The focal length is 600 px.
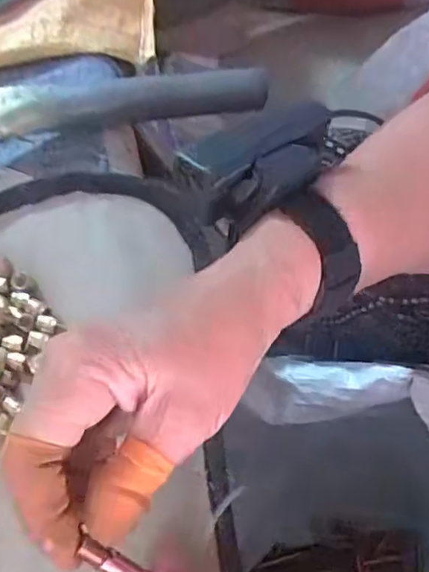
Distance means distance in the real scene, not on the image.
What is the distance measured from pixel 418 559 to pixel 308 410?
0.36 m

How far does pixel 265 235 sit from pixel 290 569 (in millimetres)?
519

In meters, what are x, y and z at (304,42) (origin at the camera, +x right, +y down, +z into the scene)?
(0.161, -0.415, 1.154)

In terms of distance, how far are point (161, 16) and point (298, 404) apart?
0.76 metres

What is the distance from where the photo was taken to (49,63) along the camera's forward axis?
0.42 meters

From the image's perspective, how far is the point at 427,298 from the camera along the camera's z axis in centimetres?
36.2

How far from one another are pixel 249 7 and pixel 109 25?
745 mm

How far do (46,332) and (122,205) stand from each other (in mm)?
85

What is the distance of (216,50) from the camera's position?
3.425 ft

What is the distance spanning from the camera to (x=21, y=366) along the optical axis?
319 mm

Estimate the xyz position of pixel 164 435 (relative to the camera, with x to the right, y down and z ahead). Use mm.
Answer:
(-18, 54, 207)

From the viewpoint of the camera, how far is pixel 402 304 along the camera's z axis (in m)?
0.37

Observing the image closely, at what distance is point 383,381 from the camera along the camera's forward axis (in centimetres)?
36.6

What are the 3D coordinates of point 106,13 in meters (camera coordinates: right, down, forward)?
(-0.070, -0.172, 0.437)

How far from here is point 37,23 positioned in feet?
1.39

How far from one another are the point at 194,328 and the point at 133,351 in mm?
24

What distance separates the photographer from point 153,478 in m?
0.20

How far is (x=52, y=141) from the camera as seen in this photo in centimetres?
38.8
